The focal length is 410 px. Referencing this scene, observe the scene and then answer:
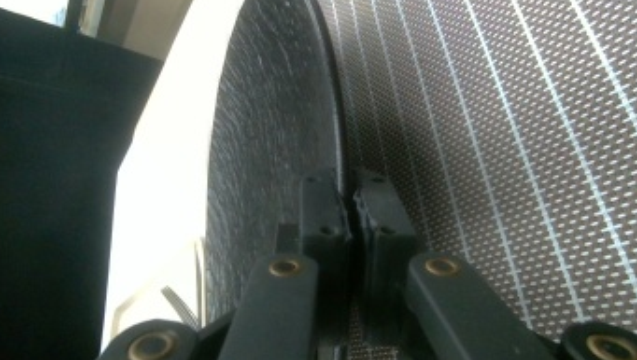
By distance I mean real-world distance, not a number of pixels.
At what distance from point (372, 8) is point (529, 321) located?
14.1 cm

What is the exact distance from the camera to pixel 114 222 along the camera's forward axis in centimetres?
71.7

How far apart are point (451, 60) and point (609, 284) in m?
0.083

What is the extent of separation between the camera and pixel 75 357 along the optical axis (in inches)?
47.50

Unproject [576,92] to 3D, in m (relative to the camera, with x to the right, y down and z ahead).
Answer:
(0.066, -0.023, 0.106)

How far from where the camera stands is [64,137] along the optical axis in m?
1.255

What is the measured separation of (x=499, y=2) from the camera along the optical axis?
129mm

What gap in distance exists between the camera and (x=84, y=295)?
1239mm

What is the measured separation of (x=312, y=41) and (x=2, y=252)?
1373 mm

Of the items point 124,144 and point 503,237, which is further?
point 124,144

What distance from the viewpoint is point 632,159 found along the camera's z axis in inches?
3.69

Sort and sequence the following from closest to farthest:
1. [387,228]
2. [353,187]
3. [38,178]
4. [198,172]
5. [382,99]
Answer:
[387,228] < [353,187] < [382,99] < [198,172] < [38,178]

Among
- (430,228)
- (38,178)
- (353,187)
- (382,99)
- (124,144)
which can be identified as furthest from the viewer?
(124,144)

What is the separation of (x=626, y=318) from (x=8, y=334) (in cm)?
145.8

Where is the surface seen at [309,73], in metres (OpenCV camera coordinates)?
(-0.004, -0.041, 0.157)

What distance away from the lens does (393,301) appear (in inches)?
3.15

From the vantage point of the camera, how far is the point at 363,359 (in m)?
0.155

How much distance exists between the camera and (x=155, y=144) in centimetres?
54.1

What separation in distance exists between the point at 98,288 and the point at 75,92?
25.02 inches

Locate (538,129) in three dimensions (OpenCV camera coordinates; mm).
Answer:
(60, -14, 112)

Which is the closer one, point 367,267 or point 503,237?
point 367,267

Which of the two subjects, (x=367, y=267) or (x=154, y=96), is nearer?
(x=367, y=267)

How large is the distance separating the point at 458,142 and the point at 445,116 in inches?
0.45
